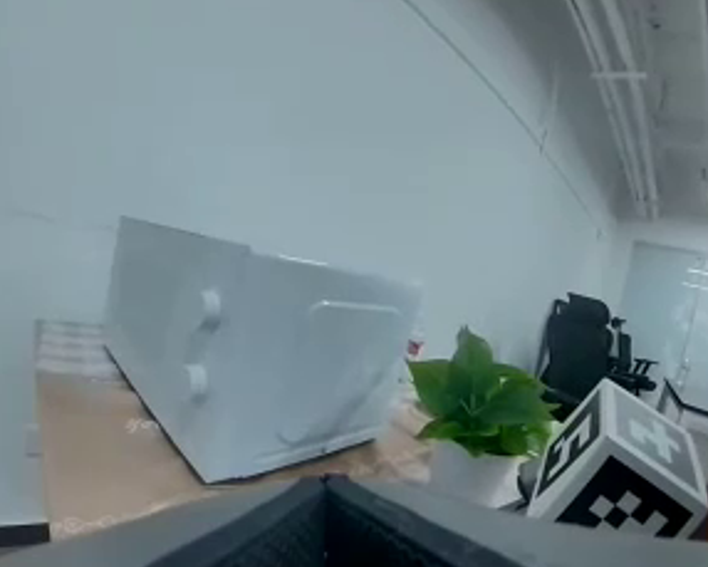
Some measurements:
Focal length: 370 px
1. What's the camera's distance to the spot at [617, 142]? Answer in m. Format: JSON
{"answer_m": 3.126}
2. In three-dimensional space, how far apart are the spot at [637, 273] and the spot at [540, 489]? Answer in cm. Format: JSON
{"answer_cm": 641.5}
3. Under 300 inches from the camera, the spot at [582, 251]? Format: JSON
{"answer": true}
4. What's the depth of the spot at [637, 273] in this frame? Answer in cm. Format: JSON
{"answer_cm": 502.3}
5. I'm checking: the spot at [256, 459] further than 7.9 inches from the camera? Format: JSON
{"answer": true}
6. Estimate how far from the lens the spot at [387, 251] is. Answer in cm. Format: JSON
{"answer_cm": 155.0}
